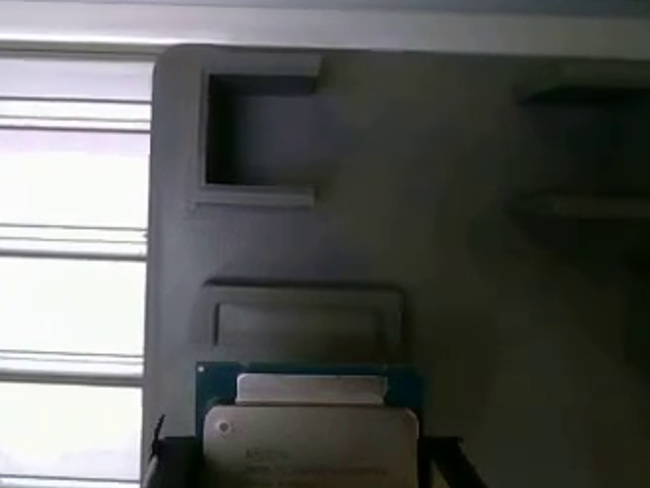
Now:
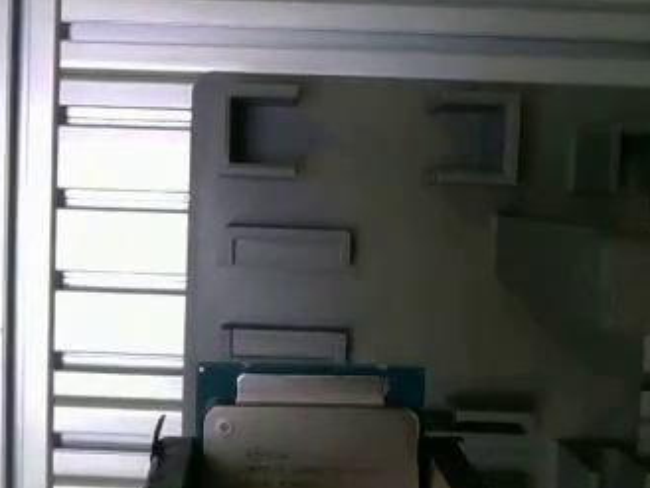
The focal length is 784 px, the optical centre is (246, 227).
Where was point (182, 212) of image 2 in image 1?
[137, 259]
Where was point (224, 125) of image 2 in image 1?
[200, 123]
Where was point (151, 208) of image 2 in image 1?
[90, 253]
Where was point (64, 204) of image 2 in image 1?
out of view
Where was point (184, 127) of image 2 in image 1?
[141, 129]
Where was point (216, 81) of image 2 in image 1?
[190, 55]
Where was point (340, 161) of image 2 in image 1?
[383, 181]
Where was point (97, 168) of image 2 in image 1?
[9, 195]
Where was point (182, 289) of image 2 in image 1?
[138, 377]
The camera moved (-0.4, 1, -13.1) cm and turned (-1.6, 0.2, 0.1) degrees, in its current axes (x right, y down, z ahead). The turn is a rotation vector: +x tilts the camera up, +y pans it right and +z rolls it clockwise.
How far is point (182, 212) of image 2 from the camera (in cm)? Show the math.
Same point in image 1: (137, 259)
Lens distortion: small
With the camera's turn undone = (137, 259) rotated by (1.6, -0.2, -0.1) degrees = (134, 237)
Shift in x = 134 - 182 = -48 px
Pixels from centre = 134 - 246 = -112 px
Depth = (focal length * move right - pixels from centre * move ahead) / shift = (784 * (-0.4) - (-112) * (-13.1)) / (-48) = (-313.6 - 1467.2) / (-48) = -1780.8 / (-48) = 37.1 cm
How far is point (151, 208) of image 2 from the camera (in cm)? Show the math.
Same point in image 1: (90, 253)
Lens distortion: small
With the camera's turn undone = (90, 253) rotated by (1.6, -0.2, -0.1) degrees = (87, 231)
Shift in x = 87 - 151 = -64 px
Pixels from centre = 87 - 246 = -159 px
Depth = (focal length * move right - pixels from centre * move ahead) / shift = (784 * (-0.4) - (-159) * (-13.1)) / (-64) = (-313.6 - 2082.9) / (-64) = -2396.5 / (-64) = 37.4 cm
